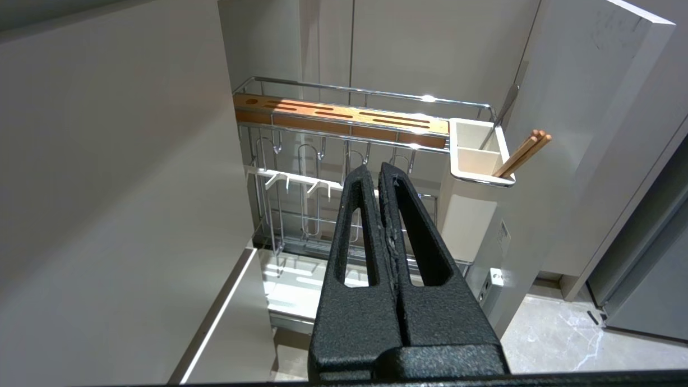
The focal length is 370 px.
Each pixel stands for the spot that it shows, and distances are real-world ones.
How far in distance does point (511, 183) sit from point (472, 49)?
0.327 m

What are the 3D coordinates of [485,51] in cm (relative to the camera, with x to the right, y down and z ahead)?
(26.5, -26.8, 68.2)

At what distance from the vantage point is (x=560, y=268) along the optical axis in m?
1.005

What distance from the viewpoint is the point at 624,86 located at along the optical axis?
32.3cm

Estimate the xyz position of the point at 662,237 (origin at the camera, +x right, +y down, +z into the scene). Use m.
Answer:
(0.697, 0.096, 0.779)

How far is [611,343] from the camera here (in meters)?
0.934

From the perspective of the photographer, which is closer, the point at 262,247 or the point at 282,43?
the point at 282,43

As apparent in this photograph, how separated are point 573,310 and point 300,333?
2.474 ft

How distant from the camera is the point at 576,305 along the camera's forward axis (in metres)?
1.002

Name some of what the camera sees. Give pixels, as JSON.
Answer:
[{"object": "white utensil box", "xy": [473, 178]}]

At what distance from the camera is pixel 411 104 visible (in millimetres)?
786

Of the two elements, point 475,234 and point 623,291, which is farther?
point 623,291

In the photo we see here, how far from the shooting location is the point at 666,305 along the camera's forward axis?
89.8cm

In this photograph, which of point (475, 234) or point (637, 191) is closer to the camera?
point (475, 234)

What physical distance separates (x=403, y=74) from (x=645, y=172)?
56.0 centimetres

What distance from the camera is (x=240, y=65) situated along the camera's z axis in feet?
2.352

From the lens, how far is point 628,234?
862 mm

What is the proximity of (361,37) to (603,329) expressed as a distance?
0.976 metres
